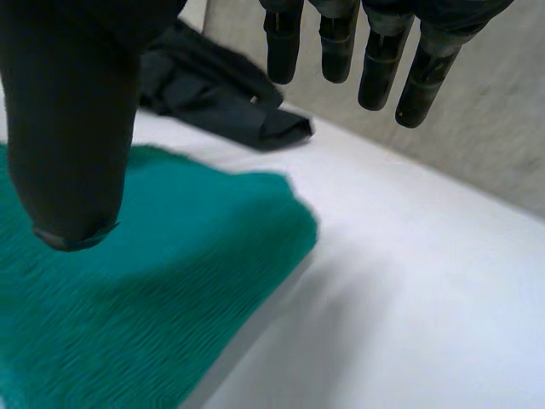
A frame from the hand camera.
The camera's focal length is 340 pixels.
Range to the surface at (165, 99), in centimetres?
45.6 cm
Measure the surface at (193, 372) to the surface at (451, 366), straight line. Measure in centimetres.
16.7 cm
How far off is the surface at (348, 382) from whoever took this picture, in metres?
0.186 m
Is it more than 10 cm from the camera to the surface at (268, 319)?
yes
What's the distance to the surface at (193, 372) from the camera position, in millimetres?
156 mm
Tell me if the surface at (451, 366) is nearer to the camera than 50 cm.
yes
